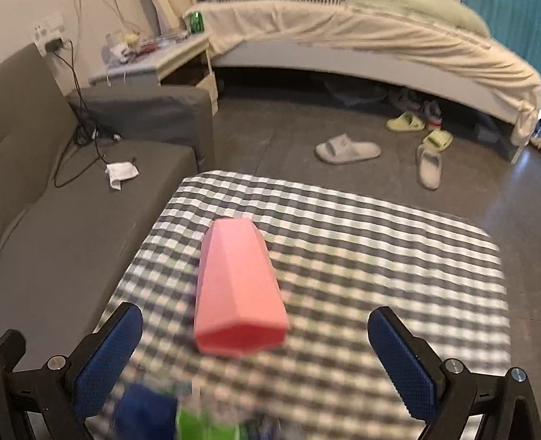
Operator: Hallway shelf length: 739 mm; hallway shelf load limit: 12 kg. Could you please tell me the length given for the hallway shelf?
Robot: 739 mm
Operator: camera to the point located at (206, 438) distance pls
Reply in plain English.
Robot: Around 10.5 cm.
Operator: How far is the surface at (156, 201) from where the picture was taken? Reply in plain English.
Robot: Around 59.9 cm.
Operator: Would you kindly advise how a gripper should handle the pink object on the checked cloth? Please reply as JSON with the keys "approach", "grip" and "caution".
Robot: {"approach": "Centre the open fingers around the pink object before closing", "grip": "Close slowly on opposite sides with light, even pressure", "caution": "Avoid squeezing hard or dragging the cloth beneath it"}
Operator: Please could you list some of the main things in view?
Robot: Pink object, checked cloth, sofa, bed, footwear, cable, gripper fingers
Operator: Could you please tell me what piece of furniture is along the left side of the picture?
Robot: A grey sofa
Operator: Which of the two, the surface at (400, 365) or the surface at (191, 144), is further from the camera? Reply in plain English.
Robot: The surface at (191, 144) is farther.
